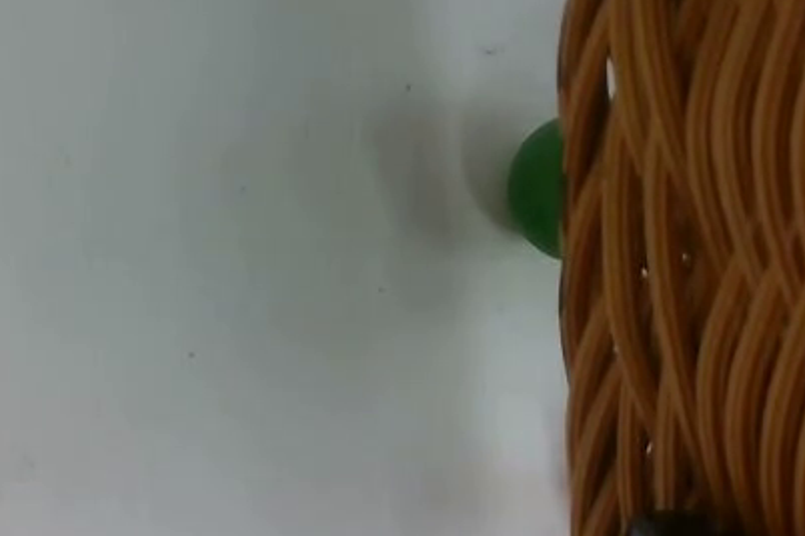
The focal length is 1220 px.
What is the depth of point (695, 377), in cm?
12.2
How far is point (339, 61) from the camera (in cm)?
34.7
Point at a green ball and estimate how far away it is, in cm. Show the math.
Position in the image: (535, 183)
Edges: (535, 131), (535, 245)
Size in the image = 245 - 131 = 114 px
True size ~ 3.4 cm
Depth = focal length * true size / size in the image = 1220 * 3.4 / 114 = 36.4 cm
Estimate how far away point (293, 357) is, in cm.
33.2
